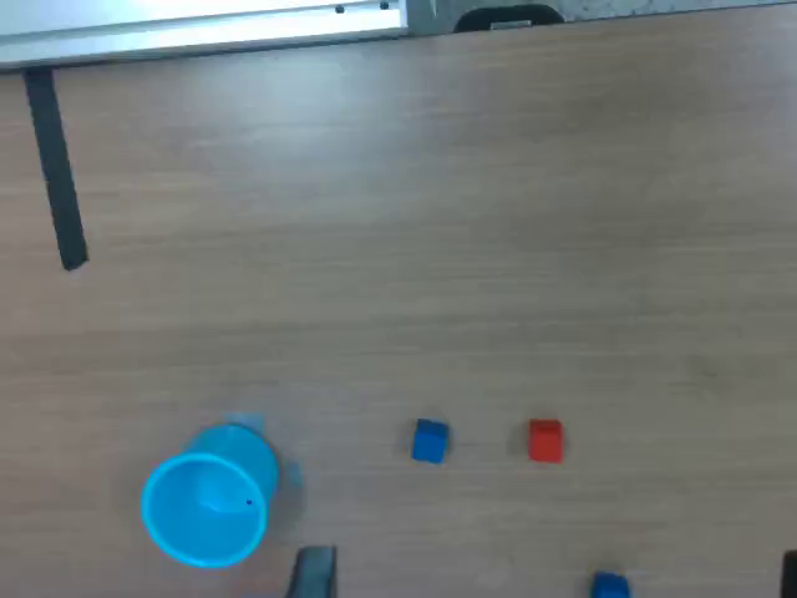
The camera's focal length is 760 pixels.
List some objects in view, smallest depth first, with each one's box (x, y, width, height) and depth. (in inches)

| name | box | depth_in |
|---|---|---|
| red cube | [529, 420, 34, 43] | 23.9 |
| blue cube | [412, 419, 38, 46] | 24.1 |
| blue cup | [141, 425, 138, 143] | 26.4 |

